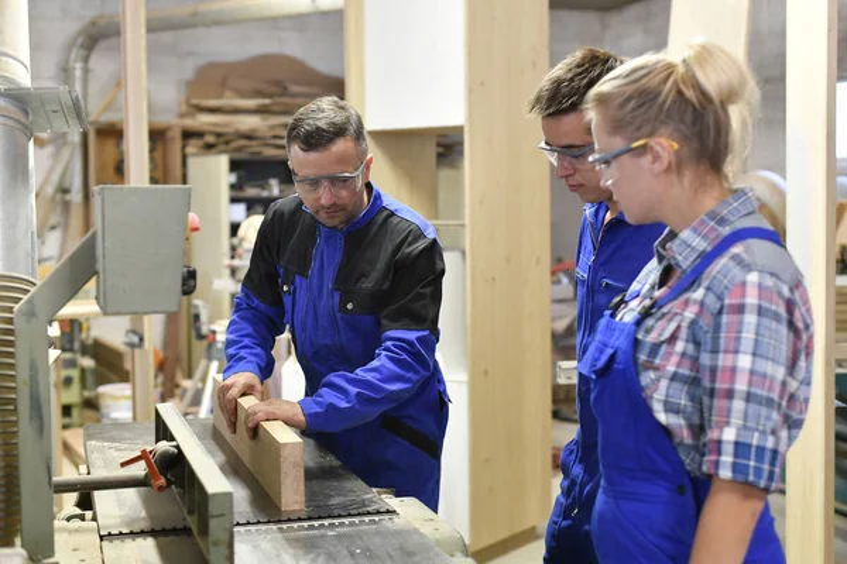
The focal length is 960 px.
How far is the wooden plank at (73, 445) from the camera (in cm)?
505.5
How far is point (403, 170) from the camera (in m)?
3.77
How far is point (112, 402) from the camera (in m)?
5.46
